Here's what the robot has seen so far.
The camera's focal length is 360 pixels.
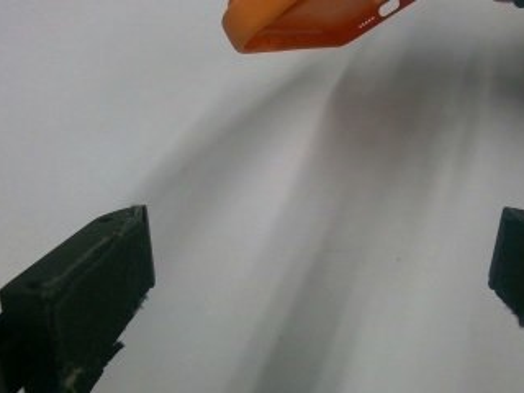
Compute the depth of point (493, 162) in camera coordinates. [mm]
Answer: Roughly 217mm from the viewpoint.
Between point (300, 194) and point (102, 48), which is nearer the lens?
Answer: That's point (300, 194).
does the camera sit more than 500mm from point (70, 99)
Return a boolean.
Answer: false
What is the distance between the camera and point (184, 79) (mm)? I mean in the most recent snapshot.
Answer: I'd estimate 247mm.
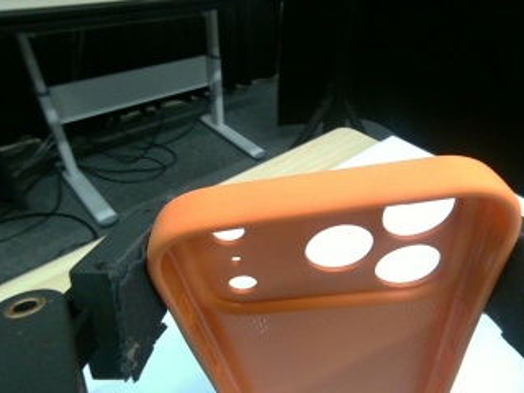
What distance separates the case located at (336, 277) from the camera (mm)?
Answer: Around 87mm.
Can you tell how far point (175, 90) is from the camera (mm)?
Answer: Estimated at 1688mm.
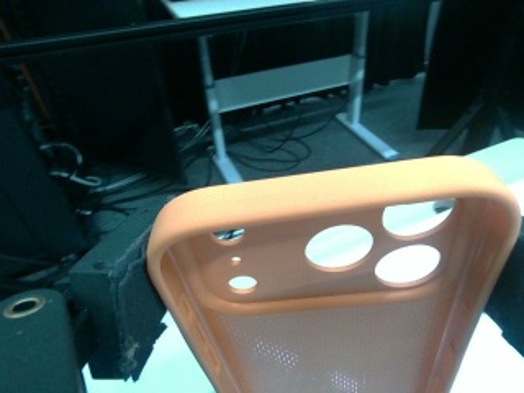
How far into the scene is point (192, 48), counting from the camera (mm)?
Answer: 1721mm from the camera.
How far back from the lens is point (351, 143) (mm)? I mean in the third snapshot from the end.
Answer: Roughly 221mm from the viewpoint.
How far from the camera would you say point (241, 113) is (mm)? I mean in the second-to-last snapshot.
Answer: Somewhere near 2057mm.
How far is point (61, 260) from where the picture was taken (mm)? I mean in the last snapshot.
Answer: I'd say 1248mm.
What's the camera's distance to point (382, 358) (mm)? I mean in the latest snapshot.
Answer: 103mm or so.
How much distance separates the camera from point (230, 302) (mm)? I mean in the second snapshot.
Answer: Around 92mm.
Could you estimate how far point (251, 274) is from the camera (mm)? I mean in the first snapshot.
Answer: Depth: 174mm.
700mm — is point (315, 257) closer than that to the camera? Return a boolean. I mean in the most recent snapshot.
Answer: true
